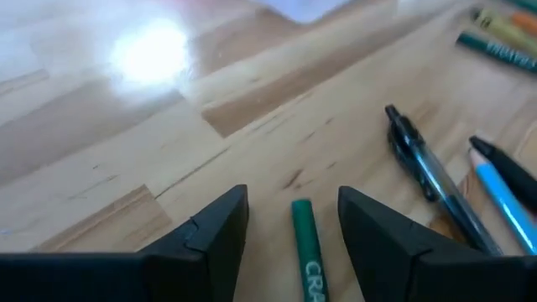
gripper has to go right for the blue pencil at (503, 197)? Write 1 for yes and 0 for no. 1
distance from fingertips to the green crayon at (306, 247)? 2.2 centimetres
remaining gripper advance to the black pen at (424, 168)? 0.6 centimetres
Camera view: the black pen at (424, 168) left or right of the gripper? right
